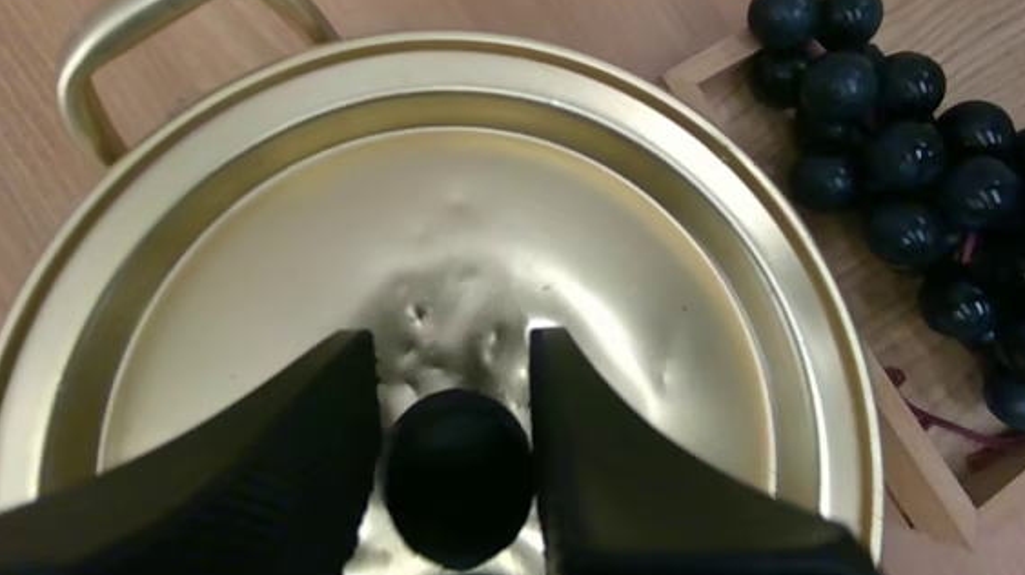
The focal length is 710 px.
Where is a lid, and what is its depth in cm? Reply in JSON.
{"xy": [445, 193], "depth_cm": 14.7}
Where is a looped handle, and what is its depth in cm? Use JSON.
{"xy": [153, 2], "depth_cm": 12.8}
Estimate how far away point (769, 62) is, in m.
0.22
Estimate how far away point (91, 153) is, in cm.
13.4
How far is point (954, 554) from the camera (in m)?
0.22
